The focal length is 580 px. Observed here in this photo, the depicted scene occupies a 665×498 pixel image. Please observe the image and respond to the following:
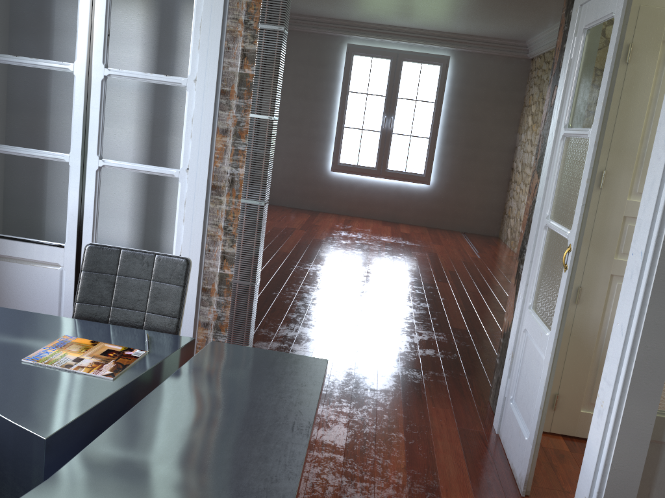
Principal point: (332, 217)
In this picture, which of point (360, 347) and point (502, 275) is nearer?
point (360, 347)

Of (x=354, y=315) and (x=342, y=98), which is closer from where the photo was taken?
(x=354, y=315)

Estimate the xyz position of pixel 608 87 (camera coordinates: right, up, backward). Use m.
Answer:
(1.07, 0.50, -2.22)

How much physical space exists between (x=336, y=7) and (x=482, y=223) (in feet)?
13.2

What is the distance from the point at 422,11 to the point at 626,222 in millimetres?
5220

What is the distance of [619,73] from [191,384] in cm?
241

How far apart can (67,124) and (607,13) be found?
2.69 metres

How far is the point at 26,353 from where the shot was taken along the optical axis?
1835mm

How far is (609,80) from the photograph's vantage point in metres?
2.22

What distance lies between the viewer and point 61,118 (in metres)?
3.12

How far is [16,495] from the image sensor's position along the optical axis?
4.87 feet

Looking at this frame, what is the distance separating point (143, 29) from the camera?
9.86 ft

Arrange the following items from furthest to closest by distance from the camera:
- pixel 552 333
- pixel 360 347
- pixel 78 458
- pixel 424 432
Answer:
pixel 360 347 → pixel 424 432 → pixel 552 333 → pixel 78 458

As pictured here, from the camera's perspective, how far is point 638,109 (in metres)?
2.80

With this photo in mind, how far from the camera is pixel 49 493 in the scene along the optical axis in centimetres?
123

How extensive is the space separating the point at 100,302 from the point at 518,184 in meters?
7.21

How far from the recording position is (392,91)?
8.88 metres

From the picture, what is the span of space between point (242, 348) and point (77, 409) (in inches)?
25.4

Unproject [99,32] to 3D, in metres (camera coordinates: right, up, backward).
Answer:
(-1.09, 0.86, -2.67)

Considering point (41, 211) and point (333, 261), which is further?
point (333, 261)

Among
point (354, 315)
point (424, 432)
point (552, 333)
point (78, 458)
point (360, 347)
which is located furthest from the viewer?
point (354, 315)

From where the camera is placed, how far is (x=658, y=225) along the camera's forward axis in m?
1.67

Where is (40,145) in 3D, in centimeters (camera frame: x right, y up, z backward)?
(-160, 39, -316)
